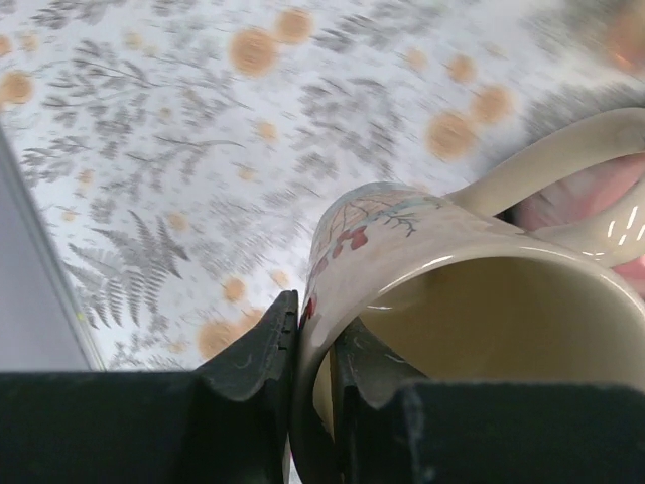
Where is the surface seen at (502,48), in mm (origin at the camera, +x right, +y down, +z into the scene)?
(146, -157, 352)

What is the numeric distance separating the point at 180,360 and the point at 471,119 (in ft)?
1.133

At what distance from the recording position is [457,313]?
18.8 centimetres

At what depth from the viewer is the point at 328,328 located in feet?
0.334

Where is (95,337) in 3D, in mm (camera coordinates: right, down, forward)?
(-226, 95, 425)

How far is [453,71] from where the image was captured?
0.358m

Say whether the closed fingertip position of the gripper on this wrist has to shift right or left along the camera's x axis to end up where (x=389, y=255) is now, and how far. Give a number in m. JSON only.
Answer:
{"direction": "right", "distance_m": 0.020}

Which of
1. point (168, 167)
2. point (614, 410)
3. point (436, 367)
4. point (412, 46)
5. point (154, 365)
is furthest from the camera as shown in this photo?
point (154, 365)

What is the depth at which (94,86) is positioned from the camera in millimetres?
387

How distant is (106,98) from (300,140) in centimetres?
18.1

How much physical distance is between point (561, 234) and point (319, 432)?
79mm

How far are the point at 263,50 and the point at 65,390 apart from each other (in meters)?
0.380

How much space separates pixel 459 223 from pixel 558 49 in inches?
12.30

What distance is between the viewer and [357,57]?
36.3 cm

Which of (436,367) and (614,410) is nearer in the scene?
(614,410)

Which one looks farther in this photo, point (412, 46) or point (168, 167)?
point (168, 167)

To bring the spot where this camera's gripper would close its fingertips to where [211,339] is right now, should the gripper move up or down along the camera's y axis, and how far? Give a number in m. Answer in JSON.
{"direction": "down", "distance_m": 0.073}

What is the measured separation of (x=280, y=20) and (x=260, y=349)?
0.344m

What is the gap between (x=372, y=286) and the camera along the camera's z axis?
9.9 cm

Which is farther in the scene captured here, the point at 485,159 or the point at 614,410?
the point at 485,159

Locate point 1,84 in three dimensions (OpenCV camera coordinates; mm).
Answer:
(-296, -145, 395)

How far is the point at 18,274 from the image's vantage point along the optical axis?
1.369 feet

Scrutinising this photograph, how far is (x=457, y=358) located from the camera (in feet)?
0.570

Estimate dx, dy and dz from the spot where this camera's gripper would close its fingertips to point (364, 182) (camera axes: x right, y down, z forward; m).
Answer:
(0.039, -0.072, 0.229)

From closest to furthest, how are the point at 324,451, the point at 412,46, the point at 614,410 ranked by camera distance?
1. the point at 614,410
2. the point at 324,451
3. the point at 412,46

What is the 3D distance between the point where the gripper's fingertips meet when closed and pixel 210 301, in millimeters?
280

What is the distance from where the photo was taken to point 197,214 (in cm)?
39.6
